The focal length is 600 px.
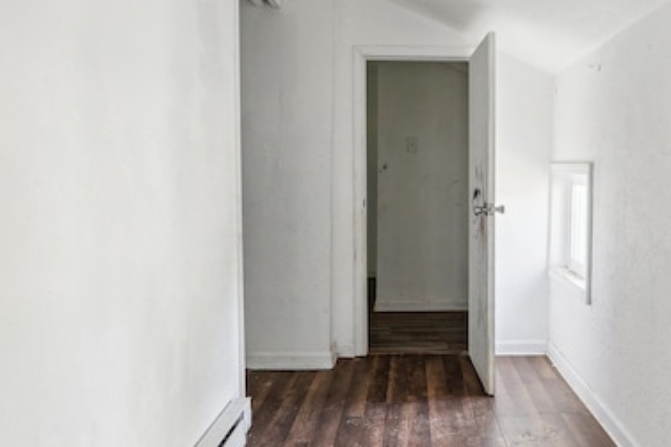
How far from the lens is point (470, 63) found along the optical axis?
11.4ft

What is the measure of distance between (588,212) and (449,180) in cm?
216

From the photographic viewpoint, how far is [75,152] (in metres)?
1.36

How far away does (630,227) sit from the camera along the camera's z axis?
7.50 feet

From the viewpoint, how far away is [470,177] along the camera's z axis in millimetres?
3496

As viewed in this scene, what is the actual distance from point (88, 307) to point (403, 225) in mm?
3756

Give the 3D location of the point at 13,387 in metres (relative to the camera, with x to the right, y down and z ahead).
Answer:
(-0.57, 0.29, 1.18)

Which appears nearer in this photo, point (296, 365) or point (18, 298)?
point (18, 298)

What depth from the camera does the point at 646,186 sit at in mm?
2106

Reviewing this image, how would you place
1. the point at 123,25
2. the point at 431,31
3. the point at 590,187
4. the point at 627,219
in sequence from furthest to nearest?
the point at 431,31 > the point at 590,187 > the point at 627,219 > the point at 123,25

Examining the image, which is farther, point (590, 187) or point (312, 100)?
point (312, 100)

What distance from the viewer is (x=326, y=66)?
3.53 m

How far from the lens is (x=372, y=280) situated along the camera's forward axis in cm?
627

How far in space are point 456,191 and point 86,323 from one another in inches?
152

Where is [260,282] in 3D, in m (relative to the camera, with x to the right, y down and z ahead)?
(-0.43, 0.34, 3.65)

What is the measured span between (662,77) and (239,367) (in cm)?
205

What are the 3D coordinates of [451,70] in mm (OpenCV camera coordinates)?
(965, -1270, 4796)

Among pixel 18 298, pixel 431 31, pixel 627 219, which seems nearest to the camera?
pixel 18 298

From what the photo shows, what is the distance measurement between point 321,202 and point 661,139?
2.03 metres

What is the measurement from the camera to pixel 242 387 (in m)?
2.75

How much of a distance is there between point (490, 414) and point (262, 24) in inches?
97.9

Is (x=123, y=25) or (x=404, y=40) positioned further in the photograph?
(x=404, y=40)

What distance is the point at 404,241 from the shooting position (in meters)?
5.01
